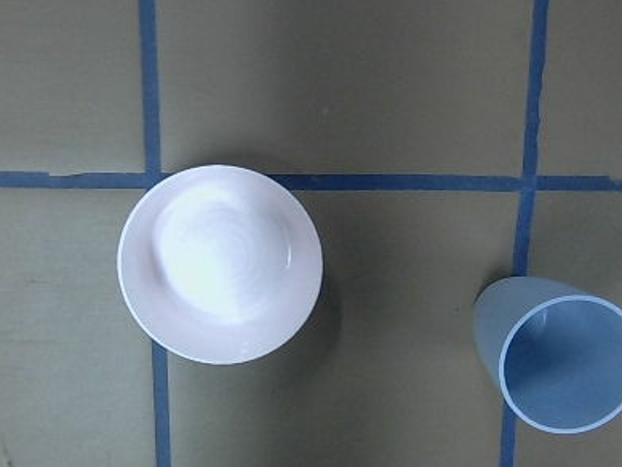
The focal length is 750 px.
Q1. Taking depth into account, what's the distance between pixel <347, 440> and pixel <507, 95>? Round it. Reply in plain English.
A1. Close to 0.26 m.

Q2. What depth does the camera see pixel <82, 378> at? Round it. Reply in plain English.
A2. That's 0.50 m.

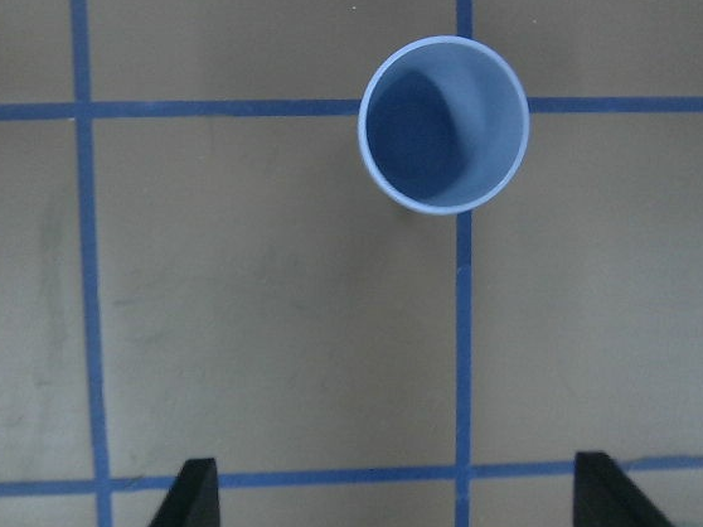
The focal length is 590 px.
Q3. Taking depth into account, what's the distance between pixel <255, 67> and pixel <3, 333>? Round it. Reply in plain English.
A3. Close to 0.23 m.

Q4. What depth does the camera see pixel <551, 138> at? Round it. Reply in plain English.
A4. That's 0.37 m.

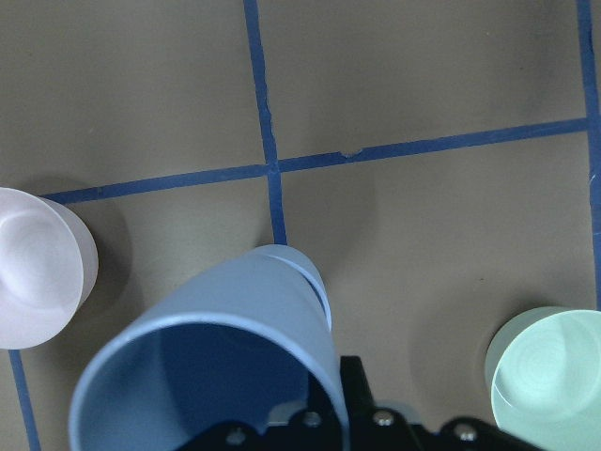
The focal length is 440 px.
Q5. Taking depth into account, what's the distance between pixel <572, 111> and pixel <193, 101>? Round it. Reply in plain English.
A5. Close to 0.29 m.

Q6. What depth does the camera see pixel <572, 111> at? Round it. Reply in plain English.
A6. That's 0.33 m.

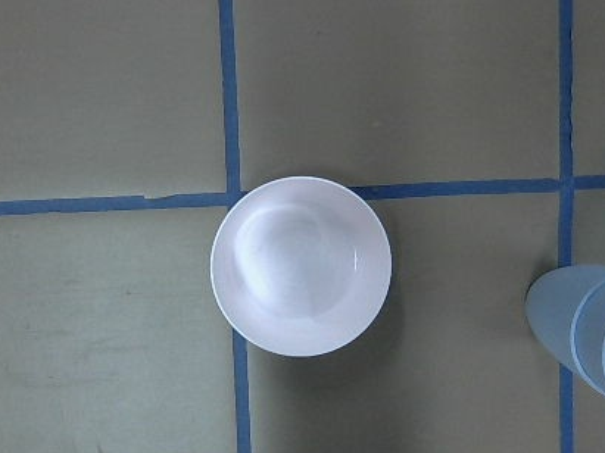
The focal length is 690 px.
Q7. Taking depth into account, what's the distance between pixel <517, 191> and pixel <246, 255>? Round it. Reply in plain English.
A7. Close to 0.20 m.

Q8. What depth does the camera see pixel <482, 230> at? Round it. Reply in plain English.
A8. That's 0.51 m.

